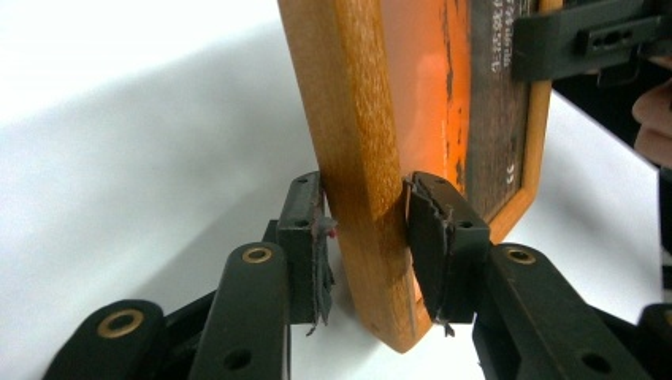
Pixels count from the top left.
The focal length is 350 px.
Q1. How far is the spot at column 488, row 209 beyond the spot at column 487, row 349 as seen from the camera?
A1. 0.114 metres

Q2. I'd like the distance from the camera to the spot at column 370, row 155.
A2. 0.085 metres

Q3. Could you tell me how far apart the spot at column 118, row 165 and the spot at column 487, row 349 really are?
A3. 0.152 metres

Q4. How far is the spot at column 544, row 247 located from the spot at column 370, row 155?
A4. 0.184 metres

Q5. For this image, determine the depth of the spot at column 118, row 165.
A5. 0.147 metres

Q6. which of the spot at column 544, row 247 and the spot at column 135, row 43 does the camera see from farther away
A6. The spot at column 544, row 247

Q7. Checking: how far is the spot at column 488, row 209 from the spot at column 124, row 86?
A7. 0.196 metres

